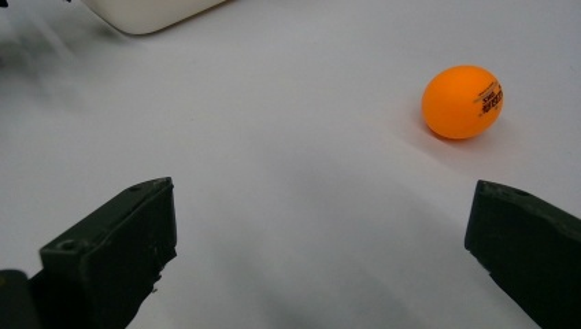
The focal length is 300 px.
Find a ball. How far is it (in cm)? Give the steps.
Pixel: (462, 102)
Endpoints: (435, 76), (487, 128)
Size in the image = sqrt((487 - 435)^2 + (128 - 76)^2) = 74 px
True size: about 3.8 cm
Distance from the camera = focal length * true size / size in the image = 300 * 3.8 / 74 = 15.4 cm
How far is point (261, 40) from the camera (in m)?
0.267
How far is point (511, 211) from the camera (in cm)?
7.5
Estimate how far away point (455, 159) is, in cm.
16.3
